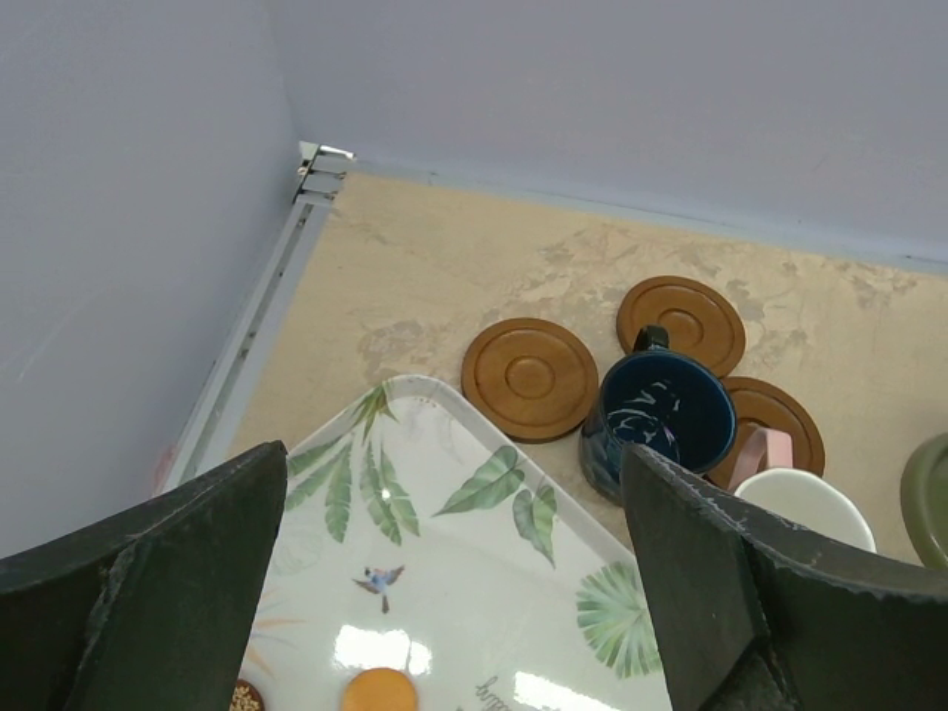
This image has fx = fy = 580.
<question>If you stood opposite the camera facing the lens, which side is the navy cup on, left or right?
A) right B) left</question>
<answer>B) left</answer>
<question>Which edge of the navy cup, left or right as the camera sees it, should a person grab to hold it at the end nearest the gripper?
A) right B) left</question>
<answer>B) left</answer>
